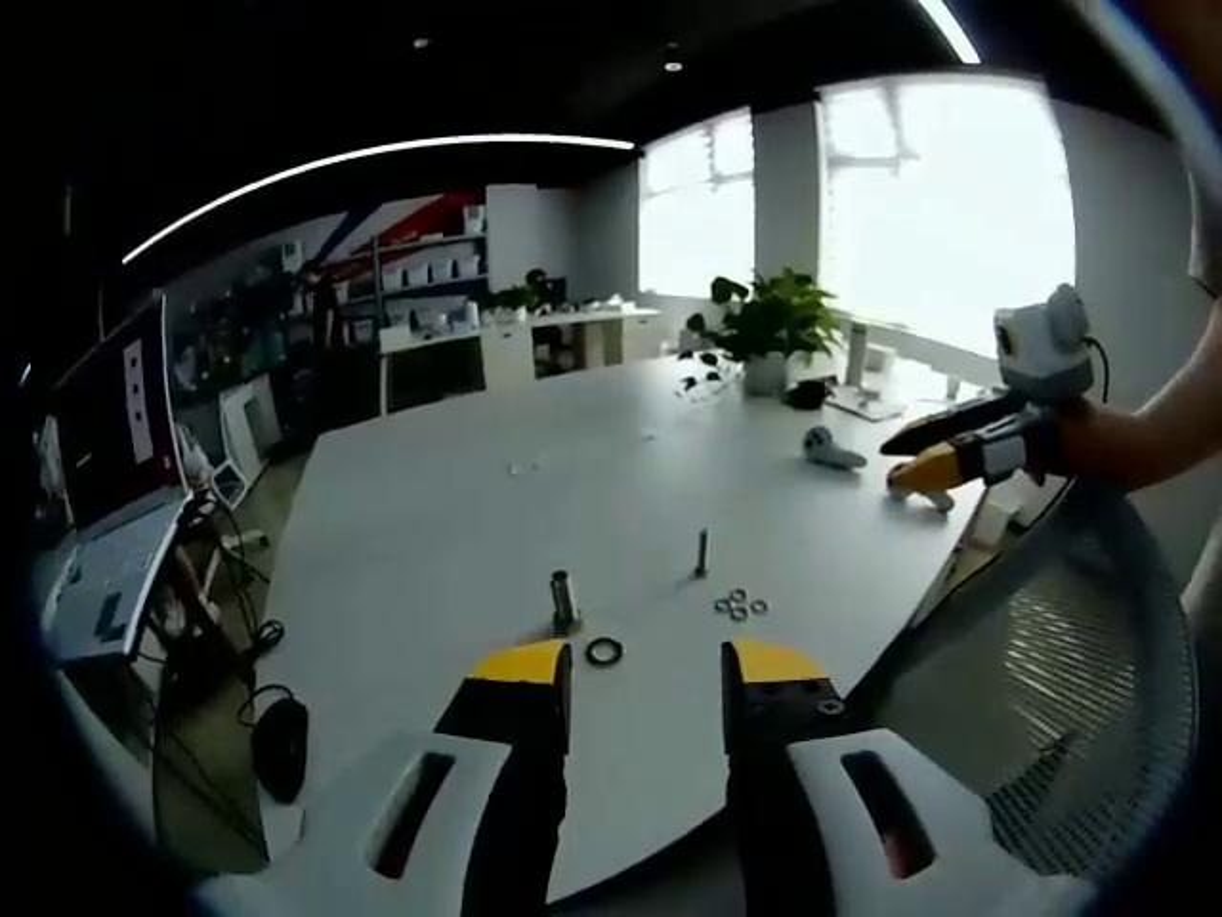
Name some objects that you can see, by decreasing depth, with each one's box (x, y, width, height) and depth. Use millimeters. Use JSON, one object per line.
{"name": "green potted plant", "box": [479, 267, 69, 54], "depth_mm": 3166}
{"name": "green potted plant", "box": [708, 267, 132, 128], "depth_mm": 937}
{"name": "metal cylinder", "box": [550, 571, 30, 65], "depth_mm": 354}

